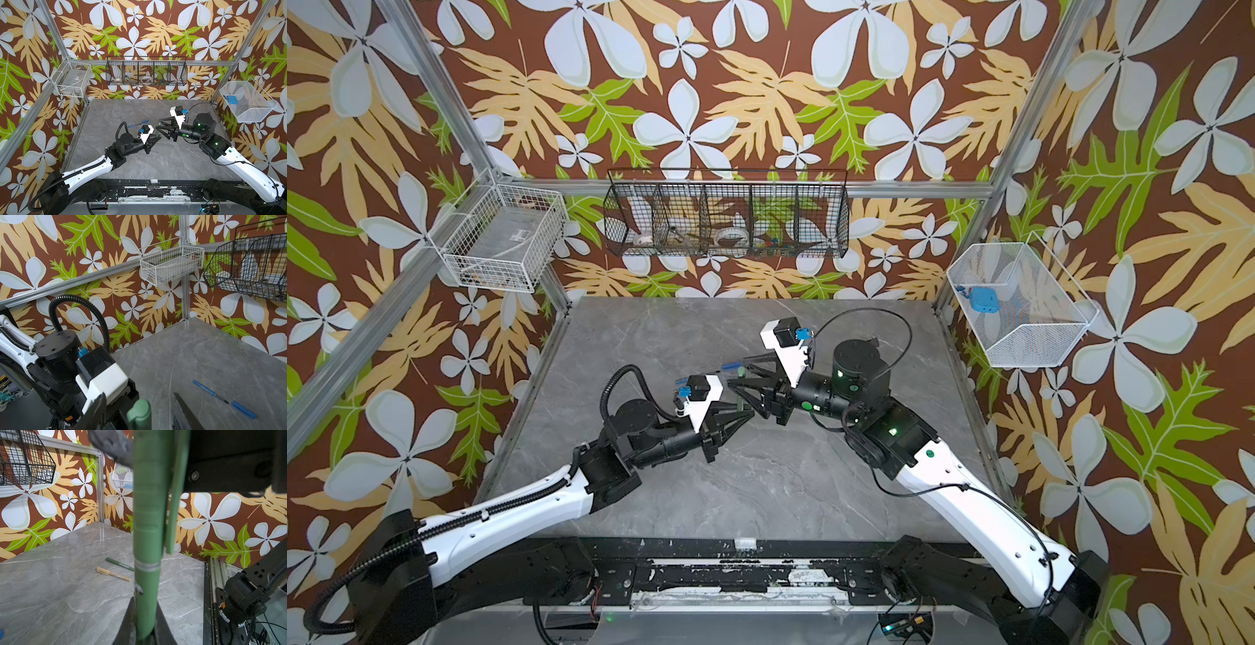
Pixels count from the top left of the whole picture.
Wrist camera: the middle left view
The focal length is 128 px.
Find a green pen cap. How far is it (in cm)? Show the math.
Location: (140, 417)
Edge pixels: (127, 420), (151, 420)
Apparent size = 151 − 127 = 24 px
Physical size ≈ 1.6 cm
Depth = focal length × physical size / apparent size = 128 × 1.6 / 24 = 8.5 cm
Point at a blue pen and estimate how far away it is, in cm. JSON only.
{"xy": [209, 391], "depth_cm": 45.1}
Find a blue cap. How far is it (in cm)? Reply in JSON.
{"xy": [243, 409], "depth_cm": 38.5}
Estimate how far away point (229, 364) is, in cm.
52.3
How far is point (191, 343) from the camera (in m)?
0.671
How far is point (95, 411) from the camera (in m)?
0.076
